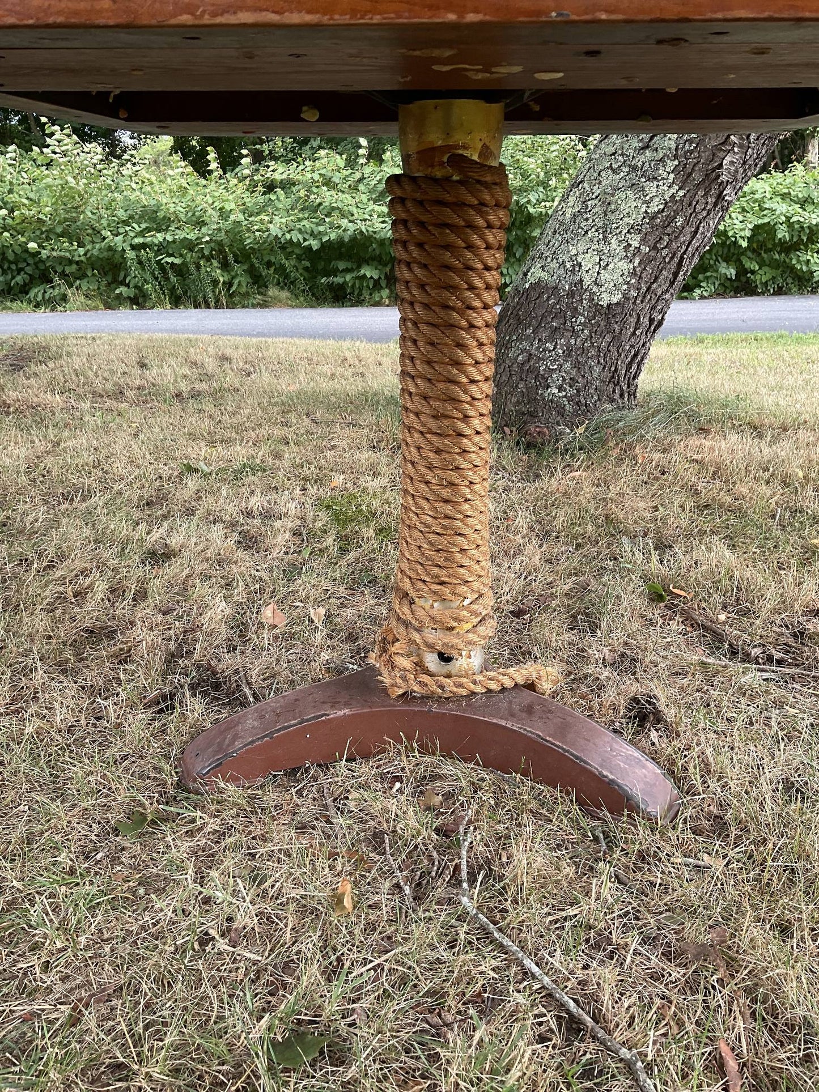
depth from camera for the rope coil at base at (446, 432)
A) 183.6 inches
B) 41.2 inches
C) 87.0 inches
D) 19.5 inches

B

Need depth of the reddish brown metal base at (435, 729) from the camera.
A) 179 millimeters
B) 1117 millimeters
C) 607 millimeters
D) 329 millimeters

B

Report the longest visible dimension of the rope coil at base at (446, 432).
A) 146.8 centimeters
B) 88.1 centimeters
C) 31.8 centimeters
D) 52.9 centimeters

D

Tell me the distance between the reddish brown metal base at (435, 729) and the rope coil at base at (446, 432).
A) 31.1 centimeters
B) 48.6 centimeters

A

